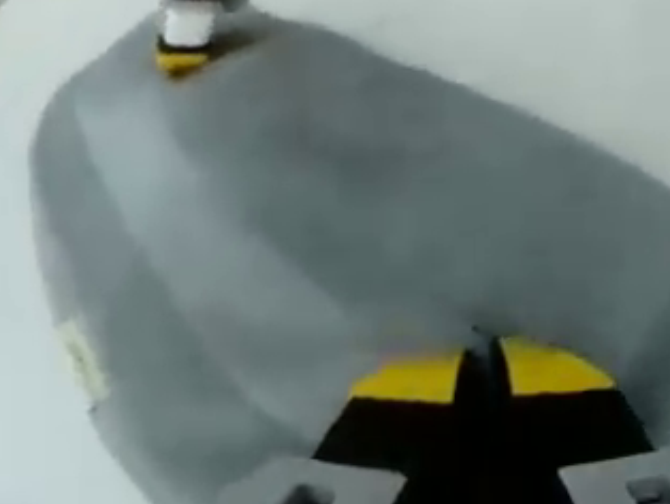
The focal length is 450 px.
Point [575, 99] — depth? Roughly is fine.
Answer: 6 in or so.
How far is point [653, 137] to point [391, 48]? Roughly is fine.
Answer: About 5 in apart.
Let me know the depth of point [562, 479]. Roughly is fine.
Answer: Somewhere near 2 in.
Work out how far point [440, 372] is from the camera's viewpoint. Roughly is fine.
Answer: Roughly 4 in.
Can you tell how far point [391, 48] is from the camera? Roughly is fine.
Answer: Looks like 8 in.
